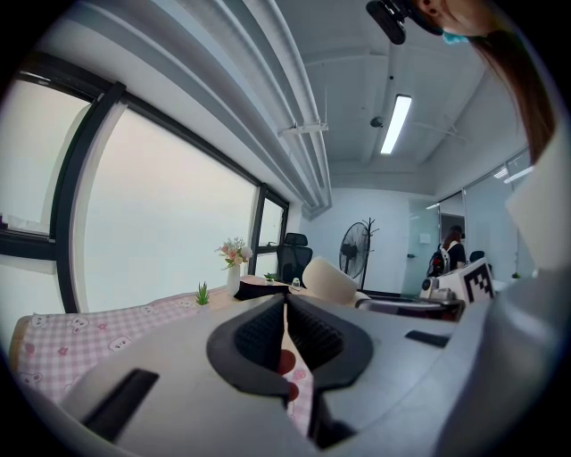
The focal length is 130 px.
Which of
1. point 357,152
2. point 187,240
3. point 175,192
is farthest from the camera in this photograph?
point 357,152

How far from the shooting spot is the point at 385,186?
2.814 m

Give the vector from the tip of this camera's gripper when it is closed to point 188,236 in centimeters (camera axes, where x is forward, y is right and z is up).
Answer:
(83.1, -78.2, -1.6)

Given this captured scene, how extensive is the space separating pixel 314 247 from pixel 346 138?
264.7 centimetres

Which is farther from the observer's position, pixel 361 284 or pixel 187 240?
pixel 361 284

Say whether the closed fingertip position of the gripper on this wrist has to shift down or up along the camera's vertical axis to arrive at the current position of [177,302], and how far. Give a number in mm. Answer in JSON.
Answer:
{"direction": "down", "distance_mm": 295}

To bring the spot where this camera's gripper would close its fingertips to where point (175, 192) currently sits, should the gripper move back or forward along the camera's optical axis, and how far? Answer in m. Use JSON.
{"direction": "forward", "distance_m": 0.692}

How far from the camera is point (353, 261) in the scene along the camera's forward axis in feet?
5.716

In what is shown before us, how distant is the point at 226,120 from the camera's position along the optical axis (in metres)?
0.734

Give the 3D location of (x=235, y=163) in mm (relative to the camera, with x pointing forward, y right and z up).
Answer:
(1243, -511, 656)

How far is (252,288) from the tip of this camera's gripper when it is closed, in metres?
0.812

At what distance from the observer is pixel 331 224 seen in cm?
319.9

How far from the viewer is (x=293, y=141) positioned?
44.74 inches

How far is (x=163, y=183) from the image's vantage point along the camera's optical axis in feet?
2.329

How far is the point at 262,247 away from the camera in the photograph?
192.1 cm

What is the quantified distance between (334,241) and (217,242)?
263.2cm

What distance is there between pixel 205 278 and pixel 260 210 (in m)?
1.025

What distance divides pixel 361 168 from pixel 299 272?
313.1 centimetres

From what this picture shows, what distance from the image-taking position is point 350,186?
3156mm

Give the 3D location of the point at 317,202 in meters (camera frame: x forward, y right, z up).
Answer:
(3.092, 0.746, 0.617)

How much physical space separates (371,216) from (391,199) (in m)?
0.680

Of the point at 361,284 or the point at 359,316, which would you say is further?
the point at 361,284

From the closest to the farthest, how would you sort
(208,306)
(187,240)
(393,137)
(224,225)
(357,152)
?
(208,306)
(187,240)
(224,225)
(393,137)
(357,152)

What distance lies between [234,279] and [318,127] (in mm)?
1223

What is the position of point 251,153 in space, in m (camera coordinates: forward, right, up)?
(1.059, -0.297, 0.653)

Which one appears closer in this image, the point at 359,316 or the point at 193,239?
the point at 359,316

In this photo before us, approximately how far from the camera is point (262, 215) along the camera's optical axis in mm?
1802
